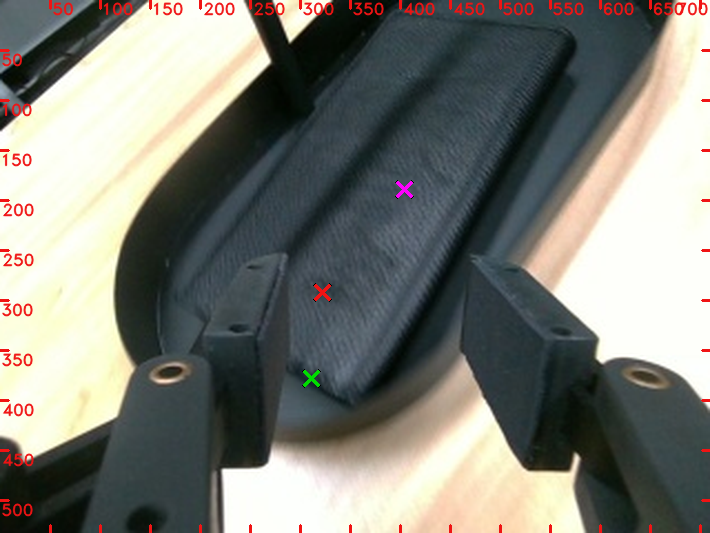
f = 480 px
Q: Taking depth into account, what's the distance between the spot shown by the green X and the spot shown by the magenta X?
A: ~9cm
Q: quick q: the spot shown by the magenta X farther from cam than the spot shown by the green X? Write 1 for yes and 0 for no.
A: 1
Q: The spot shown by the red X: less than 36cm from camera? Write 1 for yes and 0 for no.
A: 1
